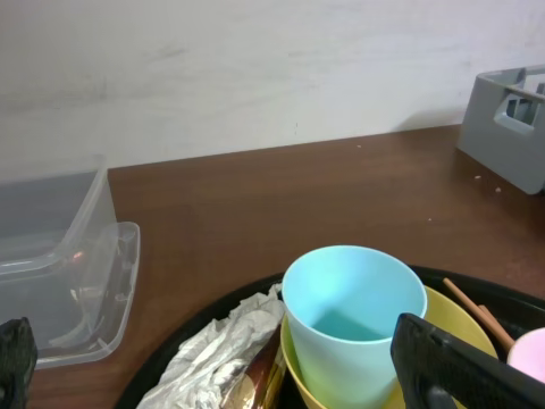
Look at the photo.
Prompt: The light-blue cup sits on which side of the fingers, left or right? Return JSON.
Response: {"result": "right"}

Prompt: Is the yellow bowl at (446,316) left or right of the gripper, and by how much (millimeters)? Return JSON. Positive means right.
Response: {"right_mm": 147}

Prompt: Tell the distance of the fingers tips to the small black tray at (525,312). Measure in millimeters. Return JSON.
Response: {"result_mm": 289}

